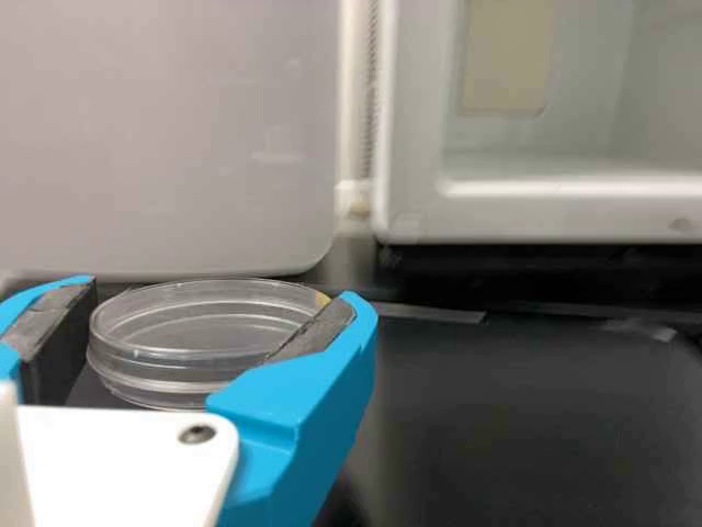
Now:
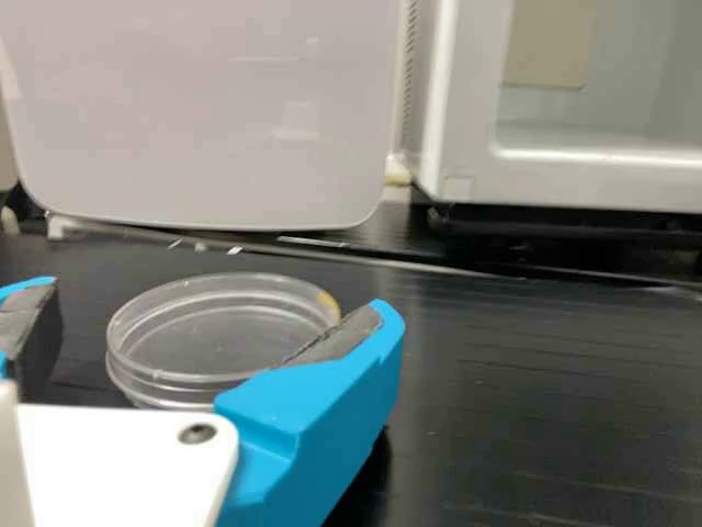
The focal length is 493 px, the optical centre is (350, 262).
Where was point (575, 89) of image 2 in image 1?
[534, 112]
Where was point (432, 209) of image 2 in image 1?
[385, 249]
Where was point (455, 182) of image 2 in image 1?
[403, 222]
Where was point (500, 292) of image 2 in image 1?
[451, 339]
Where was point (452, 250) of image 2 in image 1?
[407, 292]
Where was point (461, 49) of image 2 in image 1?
[397, 89]
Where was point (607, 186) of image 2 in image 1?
[558, 218]
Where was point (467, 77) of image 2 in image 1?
[406, 116]
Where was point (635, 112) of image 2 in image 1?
[596, 132]
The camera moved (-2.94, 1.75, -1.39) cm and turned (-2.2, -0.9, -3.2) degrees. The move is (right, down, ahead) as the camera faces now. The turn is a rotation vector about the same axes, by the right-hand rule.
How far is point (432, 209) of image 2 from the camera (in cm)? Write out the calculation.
In image 1: (385, 249)
Lens distortion: small
Without the rotation = (385, 249) rotated by (2.2, 0.9, 3.2) degrees = (394, 232)
Shift in x = 394 − 432 = -38 px
Pixels from centre = 394 − 350 = 44 px
Depth = (focal length × move right − pixels from centre × move ahead) / shift = (493 × (-2.94) − 44 × (-1.39)) / (-38) = (-1449.42 − (-61.16)) / (-38) = -1388.26 / (-38) = 36.5 cm
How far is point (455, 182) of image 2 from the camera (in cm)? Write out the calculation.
In image 1: (403, 222)
Lens distortion: small
Without the rotation = (403, 222) rotated by (2.2, 0.9, 3.2) degrees = (414, 206)
Shift in x = 414 − 455 = -41 px
Pixels from centre = 414 − 350 = 64 px
Depth = (focal length × move right − pixels from centre × move ahead) / shift = (493 × (-2.94) − 64 × (-1.39)) / (-41) = (-1449.42 − (-88.96)) / (-41) = -1360.46 / (-41) = 33.2 cm
